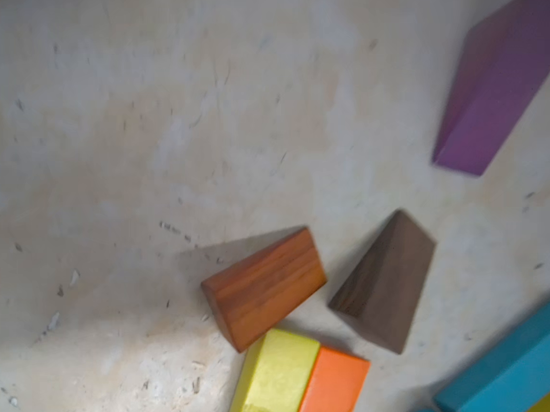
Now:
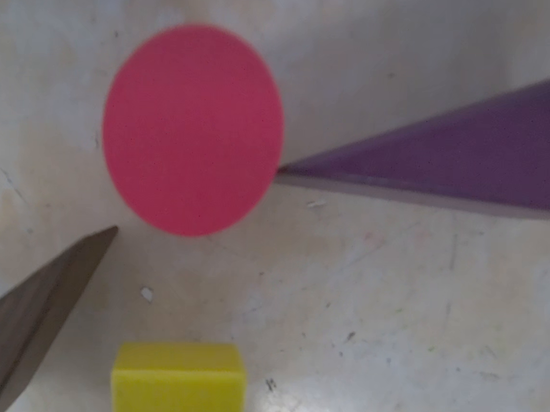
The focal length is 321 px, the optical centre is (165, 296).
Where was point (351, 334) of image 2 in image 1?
[52, 41]
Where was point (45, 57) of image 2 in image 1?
out of view
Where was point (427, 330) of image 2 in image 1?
[96, 23]
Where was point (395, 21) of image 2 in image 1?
out of view
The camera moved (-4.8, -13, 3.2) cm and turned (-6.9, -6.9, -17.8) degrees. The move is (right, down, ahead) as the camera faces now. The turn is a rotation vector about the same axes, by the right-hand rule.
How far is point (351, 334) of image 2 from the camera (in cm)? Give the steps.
In image 1: (52, 41)
Lens distortion: small, but non-square pixels can throw off triangulation
Depth by eye: about 8.9 cm
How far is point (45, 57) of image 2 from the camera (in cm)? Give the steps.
In image 1: out of view, so can't triangulate
Depth by eye: about 7.6 cm
